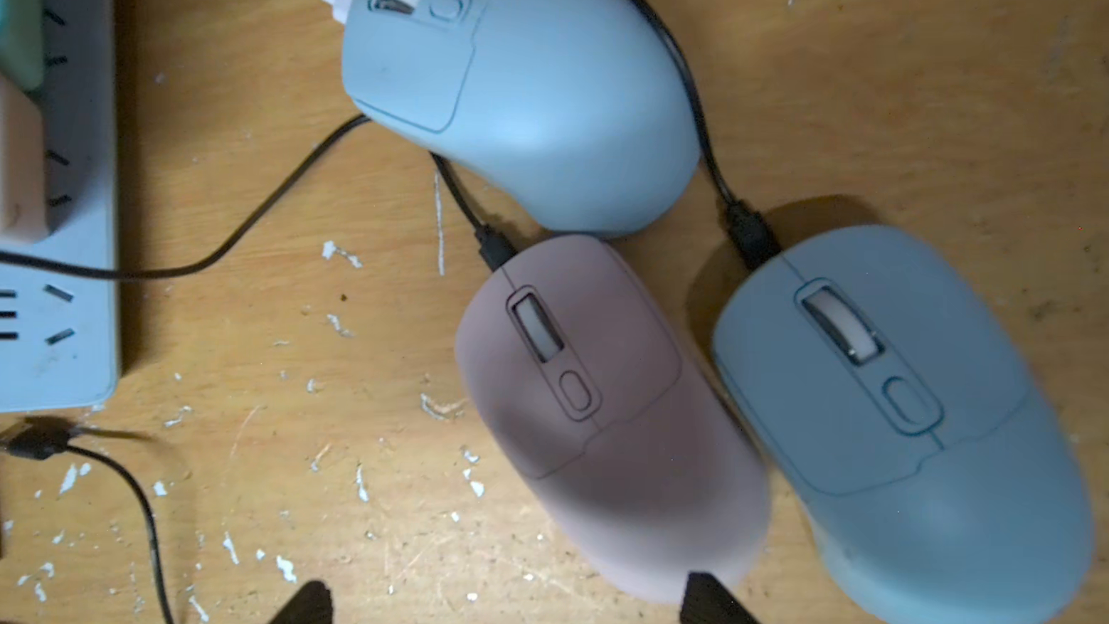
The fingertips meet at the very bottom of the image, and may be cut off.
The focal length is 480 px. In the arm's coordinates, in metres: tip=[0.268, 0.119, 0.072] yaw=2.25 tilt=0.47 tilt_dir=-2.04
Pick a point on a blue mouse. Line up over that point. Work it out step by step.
Blue mouse: pixel (898, 426)
Going straight down, the gripper lands at: (540, 486)
Gap right in the image ≈ 0.085 m
Gap up in the image ≈ 0.030 m
Image right, in the arm's axes = (cos(yaw), sin(yaw)) = (cos(2.25), sin(2.25)) = (-0.628, 0.778)
Image up, in the arm's axes = (-sin(yaw), cos(yaw)) = (-0.778, -0.628)
Move = gap right × image right + gap up × image up = 0.085 × (-0.628, 0.778) + 0.030 × (-0.778, -0.628) = (-0.077, 0.047) m
New position = tip + move = (0.268, 0.119) + (-0.077, 0.047) = (0.191, 0.166) m
Length of the move = √((-0.077)² + 0.047²) = 0.090 m
Lined up to begin with (within 0.02 m)? 0.090 ≥ 0.02, so no
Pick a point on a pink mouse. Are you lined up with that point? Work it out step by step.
Pink mouse: pixel (610, 418)
Going straight down, the gripper lands at: (540, 486)
Gap right in the image ≈ 0.022 m
Gap up in the image ≈ 0.029 m
Image right, in the arm's axes = (cos(yaw), sin(yaw)) = (cos(2.25), sin(2.25)) = (-0.628, 0.778)
Image up, in the arm's axes = (-sin(yaw), cos(yaw)) = (-0.778, -0.628)
Move = gap right × image right + gap up × image up = 0.022 × (-0.628, 0.778) + 0.029 × (-0.778, -0.628) = (-0.036, -0.001) m
New position = tip + move = (0.268, 0.119) + (-0.036, -0.001) = (0.232, 0.118) m
Length of the move = √((-0.036)² + (-0.001)²) = 0.036 m
Lined up (within 0.02 m)? 0.036 ≥ 0.02, so no
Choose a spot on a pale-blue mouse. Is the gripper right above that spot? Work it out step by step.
Pale-blue mouse: pixel (521, 71)
Going straight down, the gripper lands at: (540, 486)
Gap right in the image ≈ -0.001 m
Gap up in the image ≈ 0.110 m
Image right, in the arm's axes = (cos(yaw), sin(yaw)) = (cos(2.25), sin(2.25)) = (-0.628, 0.778)
Image up, in the arm's axes = (-sin(yaw), cos(yaw)) = (-0.778, -0.628)
Move = gap right × image right + gap up × image up = -0.001 × (-0.628, 0.778) + 0.110 × (-0.778, -0.628) = (-0.085, -0.070) m
New position = tip + move = (0.268, 0.119) + (-0.085, -0.070) = (0.183, 0.049) m
Length of the move = √((-0.085)² + (-0.070)²) = 0.110 m
Lined up (within 0.02 m)? 0.110 ≥ 0.02, so no
